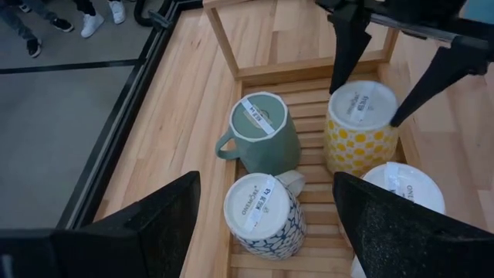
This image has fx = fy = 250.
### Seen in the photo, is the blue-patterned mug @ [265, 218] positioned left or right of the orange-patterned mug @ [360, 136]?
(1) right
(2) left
(2) left

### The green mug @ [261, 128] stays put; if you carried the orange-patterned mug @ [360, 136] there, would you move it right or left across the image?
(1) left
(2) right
(1) left

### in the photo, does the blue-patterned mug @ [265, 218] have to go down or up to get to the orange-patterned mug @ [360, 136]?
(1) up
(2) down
(1) up

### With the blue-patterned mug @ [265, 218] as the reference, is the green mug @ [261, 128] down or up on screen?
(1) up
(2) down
(1) up

